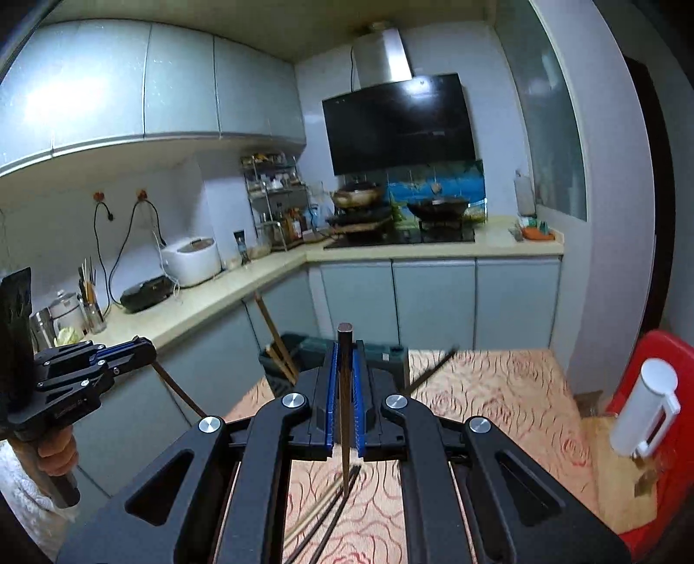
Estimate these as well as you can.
The nearer to the camera, of the point at (367, 474) and the point at (210, 477), is the point at (210, 477).
The image puts the point at (523, 181) at a depth of 1.130 m.
In this image, the depth of the point at (507, 93) is roughly 1.023 m.
Looking through the camera, the point at (502, 282) is about 0.962 m away.
Comparing the point at (311, 195) and the point at (227, 134), the more distant object is the point at (311, 195).
As the crow flies, the point at (227, 134) to the point at (523, 181) is 1.556 m.
